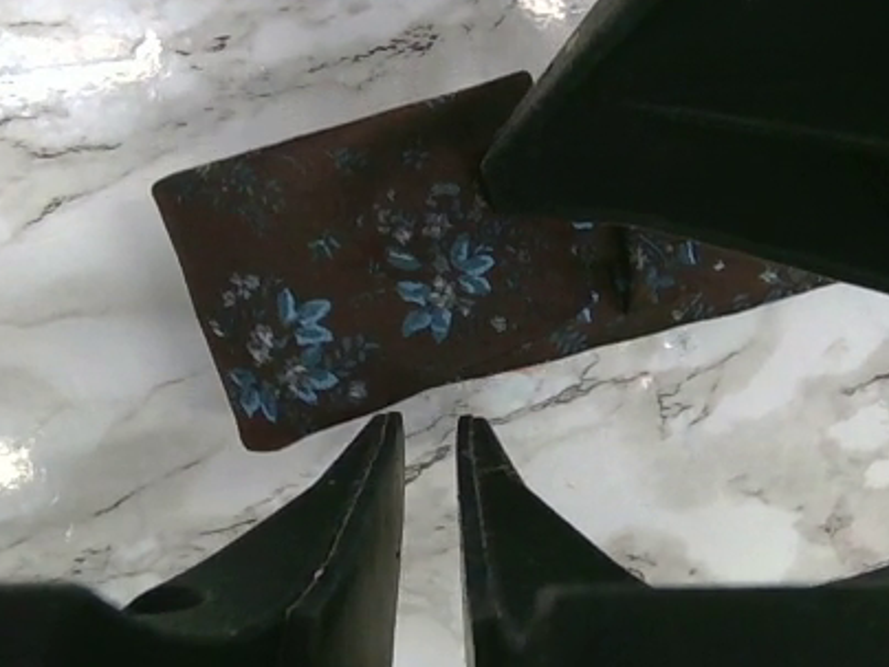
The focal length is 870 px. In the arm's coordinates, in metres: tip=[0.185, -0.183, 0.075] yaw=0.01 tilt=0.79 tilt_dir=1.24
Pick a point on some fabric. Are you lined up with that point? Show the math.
Fabric: pixel (357, 280)
Spot straight below the gripper: (405, 418)
Offset right in the image ≈ -0.009 m
Offset up in the image ≈ 0.026 m
Image right, in the arm's axes = (cos(yaw), sin(yaw)) = (cos(0.01), sin(0.01)) = (1.000, 0.010)
Image up, in the arm's axes = (-sin(yaw), cos(yaw)) = (-0.010, 1.000)
Move = offset right * image right + offset up * image up = -0.009 * (1.000, 0.010) + 0.026 * (-0.010, 1.000) = (-0.009, 0.026) m
Target = tip + move = (0.185, -0.183) + (-0.009, 0.026) = (0.176, -0.157) m
Distance to move = sqrt((-0.009)^2 + 0.026^2) = 0.028 m
Lined up (within 0.02 m)? 0.028 >= 0.02, so no
